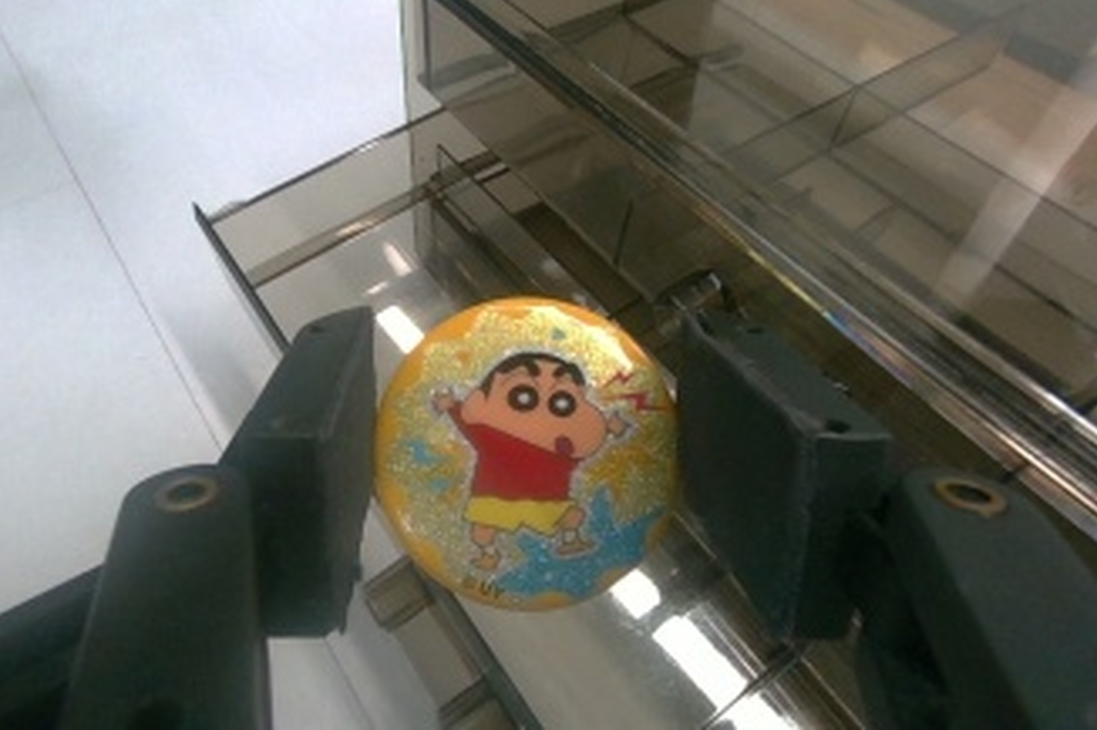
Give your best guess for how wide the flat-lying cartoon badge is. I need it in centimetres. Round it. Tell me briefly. 4 centimeters or so.
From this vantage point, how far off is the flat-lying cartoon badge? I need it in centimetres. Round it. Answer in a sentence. The depth is 9 centimeters.
